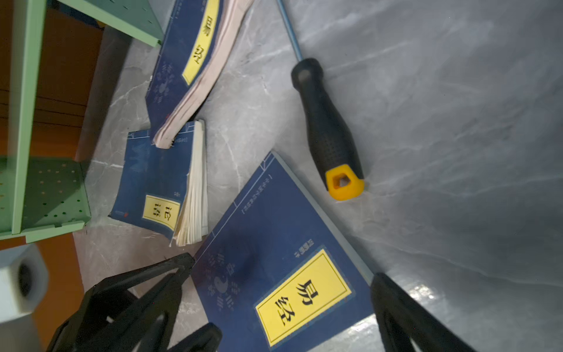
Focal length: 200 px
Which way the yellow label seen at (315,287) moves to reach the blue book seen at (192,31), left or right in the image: left.
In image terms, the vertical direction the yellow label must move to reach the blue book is up.
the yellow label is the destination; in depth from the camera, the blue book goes closer
